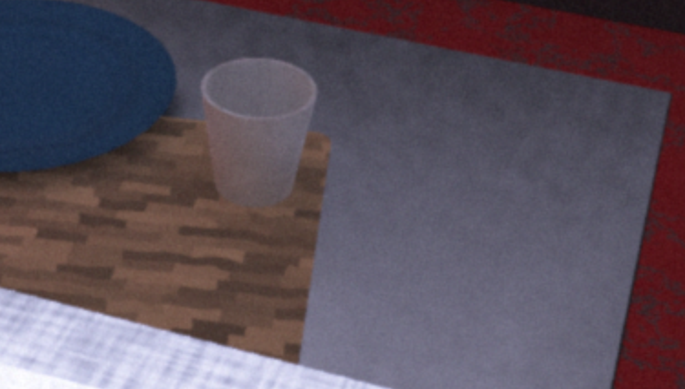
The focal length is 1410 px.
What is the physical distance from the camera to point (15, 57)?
118.1cm

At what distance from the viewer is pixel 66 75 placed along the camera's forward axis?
45.82 inches

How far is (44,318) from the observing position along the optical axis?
27.4 centimetres

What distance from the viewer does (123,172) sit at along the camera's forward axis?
41.95 inches

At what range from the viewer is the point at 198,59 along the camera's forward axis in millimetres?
1209

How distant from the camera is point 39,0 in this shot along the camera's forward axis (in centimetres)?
124.1

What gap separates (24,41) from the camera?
3.950 ft

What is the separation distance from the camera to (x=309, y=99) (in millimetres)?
1028

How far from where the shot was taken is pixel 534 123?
116.6 centimetres
